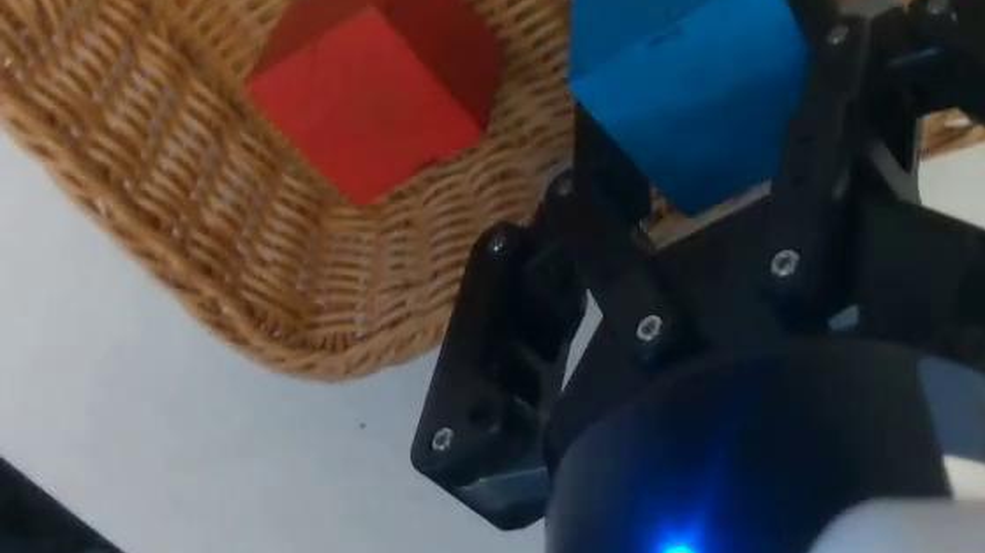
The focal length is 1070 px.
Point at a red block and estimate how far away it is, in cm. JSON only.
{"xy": [377, 71], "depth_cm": 28.7}
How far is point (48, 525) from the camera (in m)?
1.61
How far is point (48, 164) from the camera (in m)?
0.32
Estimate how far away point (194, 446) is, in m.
0.50
